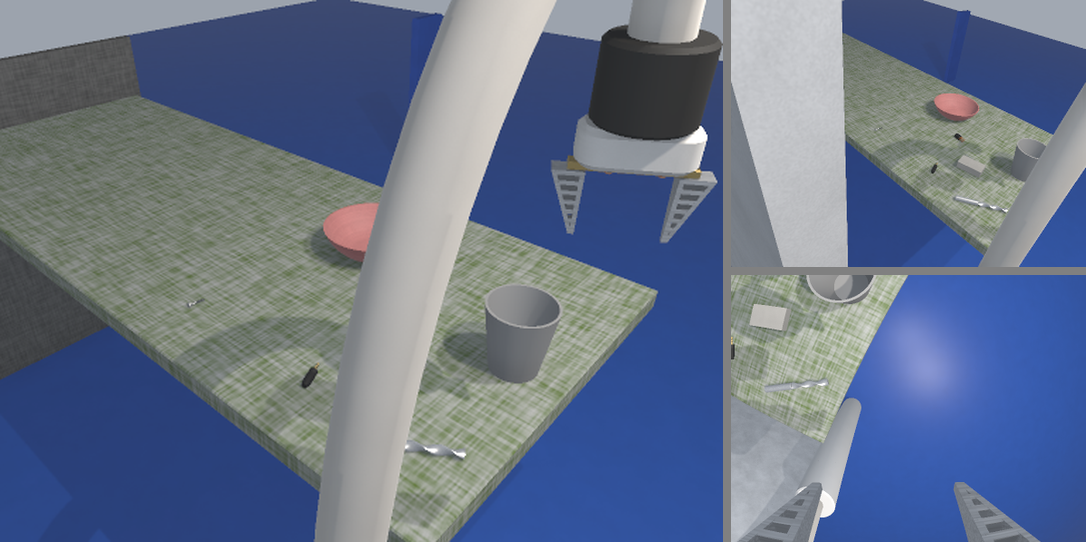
Which of these two is further from the camera: the block seen at (770, 317), pixel (764, 443)? Reply in plain English.
Between the block seen at (770, 317) and pixel (764, 443), the greater distance from the camera belongs to pixel (764, 443).
Which of these two is further from the camera: the plug seen at (732, 349), pixel (889, 522)? Reply in plain English.
Between the plug seen at (732, 349) and pixel (889, 522), the greater distance from the camera belongs to pixel (889, 522).
Which of these two is further from the camera: pixel (953, 410), pixel (1084, 494)? Reply in plain English.
Between pixel (953, 410) and pixel (1084, 494), the greater distance from the camera belongs to pixel (1084, 494).
Which of these two is further from the camera: pixel (969, 460), pixel (1039, 499)? Reply in plain English.
Between pixel (969, 460) and pixel (1039, 499), the greater distance from the camera belongs to pixel (1039, 499).
Next, the distance between the block seen at (770, 317) and the plug seen at (732, 349). Measure in mm. Reply in plain English.
The block seen at (770, 317) and the plug seen at (732, 349) are 101 millimeters apart.
What distance is there between pixel (806, 437) and pixel (969, 460) (mm)? Reply in plain English.
The straight-line distance between pixel (806, 437) and pixel (969, 460) is 869 millimeters.
